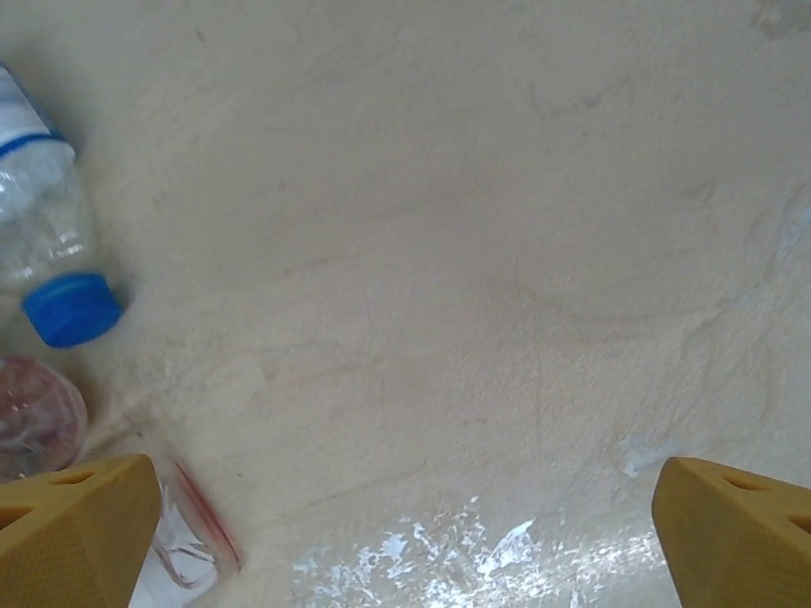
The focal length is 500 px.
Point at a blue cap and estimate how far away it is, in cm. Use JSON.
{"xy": [74, 307], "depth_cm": 19.6}
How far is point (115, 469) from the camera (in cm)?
8.4
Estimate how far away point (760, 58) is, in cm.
16.8
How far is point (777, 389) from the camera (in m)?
0.167
